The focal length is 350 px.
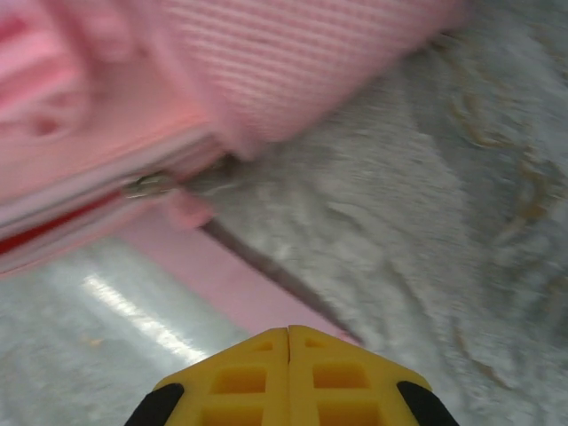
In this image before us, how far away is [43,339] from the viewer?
0.189 meters

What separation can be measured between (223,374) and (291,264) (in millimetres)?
105

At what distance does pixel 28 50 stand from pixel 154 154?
38 mm

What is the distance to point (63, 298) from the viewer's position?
0.617 feet

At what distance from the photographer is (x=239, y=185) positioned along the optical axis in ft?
0.587

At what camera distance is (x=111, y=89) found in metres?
0.087

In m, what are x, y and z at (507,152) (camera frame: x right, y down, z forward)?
(0.106, -0.029, 0.164)

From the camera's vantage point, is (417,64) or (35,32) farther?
(417,64)

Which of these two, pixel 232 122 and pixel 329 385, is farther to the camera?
pixel 232 122

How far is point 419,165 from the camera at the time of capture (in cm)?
16.9

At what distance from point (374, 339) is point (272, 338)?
0.102 meters

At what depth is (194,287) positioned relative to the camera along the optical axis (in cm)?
18.0

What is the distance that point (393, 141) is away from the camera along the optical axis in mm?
171

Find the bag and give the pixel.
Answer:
[293,63]

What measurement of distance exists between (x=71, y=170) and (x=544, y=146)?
19.5 centimetres

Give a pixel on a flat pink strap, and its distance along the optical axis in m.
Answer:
[257, 306], 0.175 m

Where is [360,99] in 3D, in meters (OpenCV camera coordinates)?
(0.038, -0.057, 0.173)

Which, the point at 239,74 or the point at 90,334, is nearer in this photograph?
the point at 239,74

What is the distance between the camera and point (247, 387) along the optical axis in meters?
0.073
